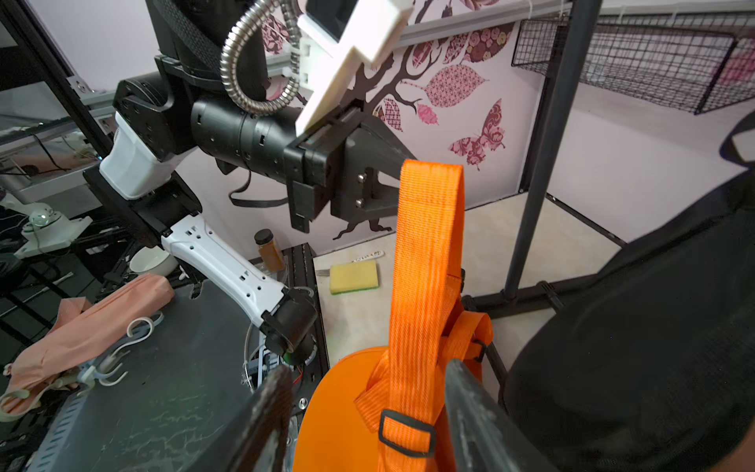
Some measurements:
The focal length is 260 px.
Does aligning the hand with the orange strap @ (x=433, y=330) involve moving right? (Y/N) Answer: Y.
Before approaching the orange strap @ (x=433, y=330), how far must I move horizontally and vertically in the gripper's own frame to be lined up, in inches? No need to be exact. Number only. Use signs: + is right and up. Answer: [2, -2]
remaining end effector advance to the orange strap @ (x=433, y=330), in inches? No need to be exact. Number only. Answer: 3
